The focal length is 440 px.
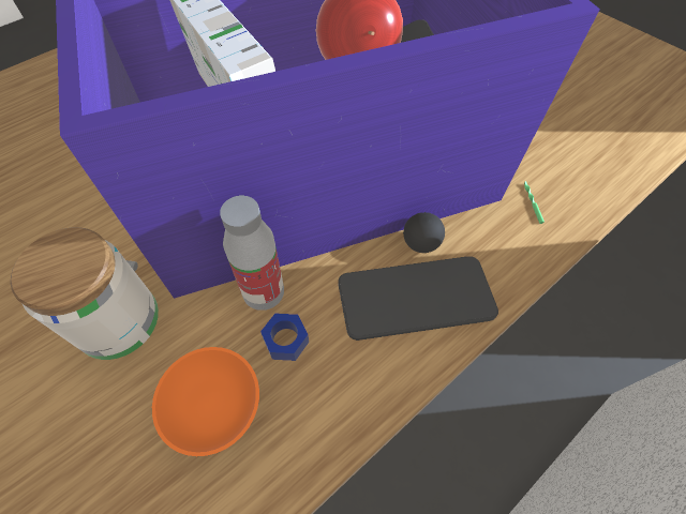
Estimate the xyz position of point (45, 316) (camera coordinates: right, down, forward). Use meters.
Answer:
(-0.229, 0.046, 0.324)

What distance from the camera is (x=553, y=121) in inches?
23.12

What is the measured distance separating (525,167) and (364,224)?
231mm

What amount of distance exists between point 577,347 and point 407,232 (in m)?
1.103

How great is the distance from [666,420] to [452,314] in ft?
2.107

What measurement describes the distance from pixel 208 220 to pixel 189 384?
0.152 metres

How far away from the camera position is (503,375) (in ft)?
4.160

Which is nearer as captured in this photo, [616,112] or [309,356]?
[309,356]

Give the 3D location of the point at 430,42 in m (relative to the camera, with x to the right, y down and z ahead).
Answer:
(0.060, -0.148, 0.305)

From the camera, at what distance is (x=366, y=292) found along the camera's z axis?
1.440 ft

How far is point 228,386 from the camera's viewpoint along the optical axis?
0.391 meters

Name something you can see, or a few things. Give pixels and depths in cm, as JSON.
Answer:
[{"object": "ball", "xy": [423, 232], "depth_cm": 44.2}, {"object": "phone", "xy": [416, 298], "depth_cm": 43.7}, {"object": "bottle", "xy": [252, 253], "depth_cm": 35.1}, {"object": "nut", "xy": [279, 326], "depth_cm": 41.5}]

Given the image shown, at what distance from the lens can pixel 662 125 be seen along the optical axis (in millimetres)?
586

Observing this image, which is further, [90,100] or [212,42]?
[212,42]

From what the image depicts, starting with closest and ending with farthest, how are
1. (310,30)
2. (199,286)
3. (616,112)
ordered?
(199,286) < (310,30) < (616,112)

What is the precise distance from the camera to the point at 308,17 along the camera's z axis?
20.04 inches

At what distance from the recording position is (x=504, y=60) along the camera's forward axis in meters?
0.335

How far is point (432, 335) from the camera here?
426 millimetres
